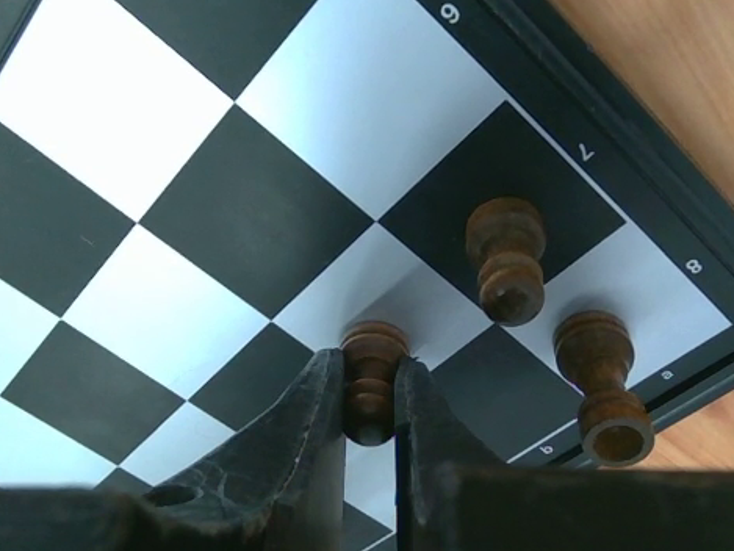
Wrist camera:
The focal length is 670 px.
Prompt: Let me know whether point x=110, y=187 is farther from the camera than 200 mm. (yes/no)
Response: No.

Prompt: What's the straight distance from point x=207, y=475 over to the dark pawn at x=374, y=345?
Response: 68 mm.

Prompt: In the actual world, point x=110, y=187 is how far from point x=121, y=215?
Response: 6 mm.

Prompt: depth from camera for point x=290, y=85
Response: 123 mm.

Prompt: The dark pawn at x=374, y=345 — depth?
Response: 146 mm.

Prompt: does point x=121, y=215 sit further than 200 mm away from the lens
(yes/no)
Response: No.

Prompt: So how far is point x=302, y=356 from point x=290, y=85?
Response: 63 mm.

